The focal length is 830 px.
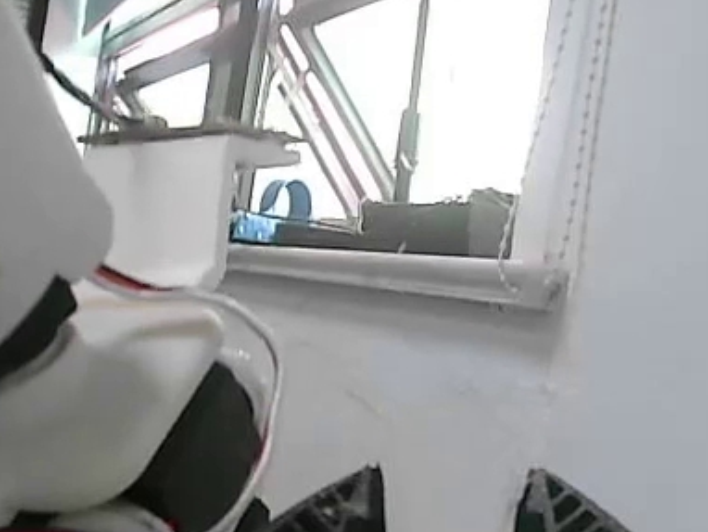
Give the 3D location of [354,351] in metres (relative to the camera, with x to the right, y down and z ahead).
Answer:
(0.001, 0.077, 0.753)

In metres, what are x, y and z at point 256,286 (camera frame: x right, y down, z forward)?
(-0.105, 0.023, 0.930)

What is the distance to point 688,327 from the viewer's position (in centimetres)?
47.5

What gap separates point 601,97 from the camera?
0.57 m

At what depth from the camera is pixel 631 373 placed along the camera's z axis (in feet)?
1.65

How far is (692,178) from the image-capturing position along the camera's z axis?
493mm

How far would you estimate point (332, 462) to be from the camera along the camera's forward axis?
75.4 cm

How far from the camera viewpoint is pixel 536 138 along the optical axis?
0.61 meters

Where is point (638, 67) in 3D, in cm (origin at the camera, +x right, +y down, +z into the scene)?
(18.7, -13.1, 54.2)

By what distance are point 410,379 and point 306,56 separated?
66.2 cm

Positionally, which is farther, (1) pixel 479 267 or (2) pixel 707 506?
(1) pixel 479 267

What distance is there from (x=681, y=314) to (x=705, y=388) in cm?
4.8

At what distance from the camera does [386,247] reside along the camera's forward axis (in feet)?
2.40

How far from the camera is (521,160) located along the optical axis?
0.64m

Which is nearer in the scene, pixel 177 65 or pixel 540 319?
pixel 540 319

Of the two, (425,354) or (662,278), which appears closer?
(662,278)

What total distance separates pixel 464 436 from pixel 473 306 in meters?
0.10

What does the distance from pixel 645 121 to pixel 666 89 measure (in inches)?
0.89

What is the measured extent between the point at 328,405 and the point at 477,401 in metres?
0.20

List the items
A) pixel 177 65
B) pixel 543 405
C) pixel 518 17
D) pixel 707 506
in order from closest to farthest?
1. pixel 707 506
2. pixel 543 405
3. pixel 518 17
4. pixel 177 65

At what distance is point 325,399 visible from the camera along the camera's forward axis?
0.78 m

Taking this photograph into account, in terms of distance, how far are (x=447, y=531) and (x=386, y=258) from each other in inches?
8.72

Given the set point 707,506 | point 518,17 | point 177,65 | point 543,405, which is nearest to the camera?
point 707,506
